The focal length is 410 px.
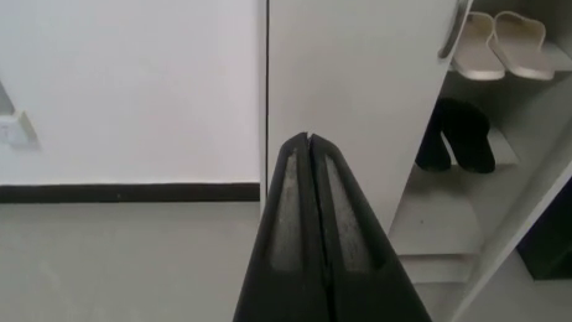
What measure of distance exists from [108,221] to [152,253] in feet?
0.605

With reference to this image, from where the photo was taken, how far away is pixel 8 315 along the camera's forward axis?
3.251 ft

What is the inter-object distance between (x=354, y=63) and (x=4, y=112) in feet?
2.876

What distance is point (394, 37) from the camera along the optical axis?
0.568 meters

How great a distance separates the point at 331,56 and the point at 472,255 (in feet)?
2.580

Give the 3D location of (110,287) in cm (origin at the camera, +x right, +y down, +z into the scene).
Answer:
(-46.4, 33.6, 105.2)

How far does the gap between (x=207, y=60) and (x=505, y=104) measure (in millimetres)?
690

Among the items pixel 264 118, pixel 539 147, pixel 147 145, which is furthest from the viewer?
pixel 147 145

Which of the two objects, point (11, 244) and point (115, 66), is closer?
point (115, 66)

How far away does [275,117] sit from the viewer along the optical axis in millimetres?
647

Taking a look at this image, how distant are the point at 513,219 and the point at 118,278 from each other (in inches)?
38.94

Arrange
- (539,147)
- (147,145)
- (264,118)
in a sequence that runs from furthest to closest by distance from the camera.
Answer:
(147,145)
(539,147)
(264,118)

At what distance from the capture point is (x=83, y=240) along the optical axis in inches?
44.83

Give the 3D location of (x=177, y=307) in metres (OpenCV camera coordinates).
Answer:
(-0.279, 0.377, 1.027)

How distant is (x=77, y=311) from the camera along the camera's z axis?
3.300 ft

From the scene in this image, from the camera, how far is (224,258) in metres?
1.127

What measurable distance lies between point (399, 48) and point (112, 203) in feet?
3.251

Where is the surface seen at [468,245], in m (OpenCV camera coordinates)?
(0.455, 0.212, 1.017)

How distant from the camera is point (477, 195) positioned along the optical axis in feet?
3.489

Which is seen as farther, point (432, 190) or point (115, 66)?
point (432, 190)

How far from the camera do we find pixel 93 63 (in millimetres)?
909

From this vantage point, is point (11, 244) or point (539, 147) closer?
point (539, 147)

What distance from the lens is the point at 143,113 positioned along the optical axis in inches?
39.87
